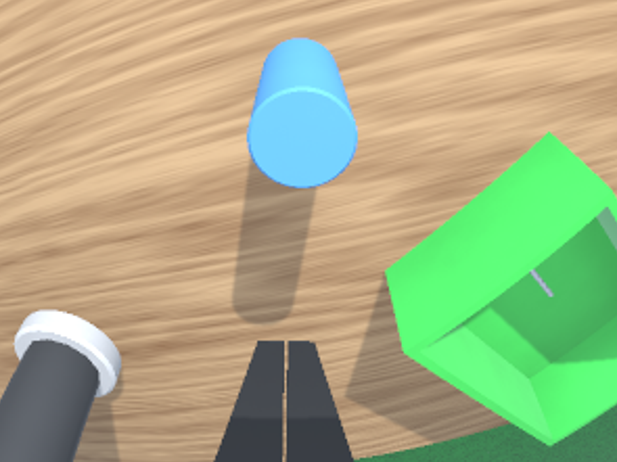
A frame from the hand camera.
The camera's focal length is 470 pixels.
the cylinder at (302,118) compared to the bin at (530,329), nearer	The cylinder.
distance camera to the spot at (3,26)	20.5 centimetres.
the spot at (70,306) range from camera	32.2 centimetres.
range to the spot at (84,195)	26.8 centimetres.
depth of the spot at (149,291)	31.2 centimetres.
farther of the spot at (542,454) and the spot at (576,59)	The spot at (542,454).
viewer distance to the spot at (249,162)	25.8 centimetres.
